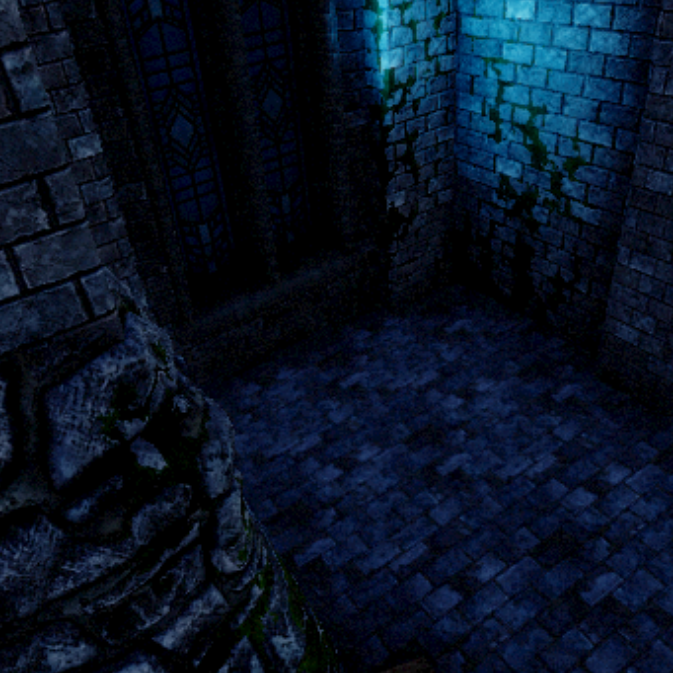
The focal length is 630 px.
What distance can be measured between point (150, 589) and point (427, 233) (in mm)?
5706

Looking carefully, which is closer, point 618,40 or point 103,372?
point 103,372

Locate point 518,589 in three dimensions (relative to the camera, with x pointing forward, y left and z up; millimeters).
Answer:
(4806, -1306, -1835)

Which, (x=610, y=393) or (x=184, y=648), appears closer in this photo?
(x=184, y=648)

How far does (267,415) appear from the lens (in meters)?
6.47

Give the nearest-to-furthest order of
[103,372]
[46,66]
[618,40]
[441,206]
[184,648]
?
1. [103,372]
2. [184,648]
3. [46,66]
4. [618,40]
5. [441,206]

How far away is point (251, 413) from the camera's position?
6.51m

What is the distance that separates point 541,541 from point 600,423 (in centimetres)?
151

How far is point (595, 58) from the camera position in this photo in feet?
17.9

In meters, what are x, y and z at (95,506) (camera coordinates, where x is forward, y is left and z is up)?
(2.32, 0.90, -0.63)

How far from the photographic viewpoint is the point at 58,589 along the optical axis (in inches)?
91.3

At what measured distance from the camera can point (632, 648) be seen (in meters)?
4.43

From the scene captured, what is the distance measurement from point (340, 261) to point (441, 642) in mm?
4008

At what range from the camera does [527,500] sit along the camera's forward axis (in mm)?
5433

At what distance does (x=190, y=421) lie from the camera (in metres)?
2.56

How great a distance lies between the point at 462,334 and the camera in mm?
7316

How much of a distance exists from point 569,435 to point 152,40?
5.14 metres

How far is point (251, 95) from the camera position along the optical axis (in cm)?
558

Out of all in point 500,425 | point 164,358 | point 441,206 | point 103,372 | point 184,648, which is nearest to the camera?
point 103,372

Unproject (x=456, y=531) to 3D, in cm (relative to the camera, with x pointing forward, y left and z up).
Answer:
(523, -95, -156)

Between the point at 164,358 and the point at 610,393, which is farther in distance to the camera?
the point at 610,393

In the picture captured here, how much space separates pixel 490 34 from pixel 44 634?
6.23 meters

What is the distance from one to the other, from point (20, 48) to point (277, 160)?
4.99 meters
